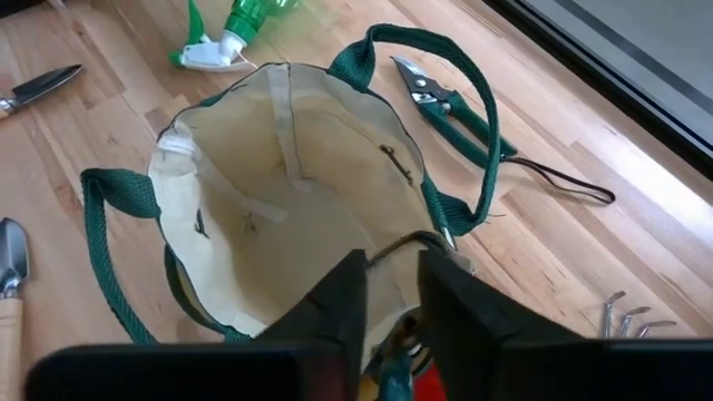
What horizontal direction, left or right, takes the bag at (285, 183) to the wooden tool handle at (11, 305) in this picture?
(a) left (b) right
(a) left
Which direction in the image, down or up, should the wooden tool handle at (11, 305) be moved toward the bag at (285, 183)?
(a) down (b) up
(b) up
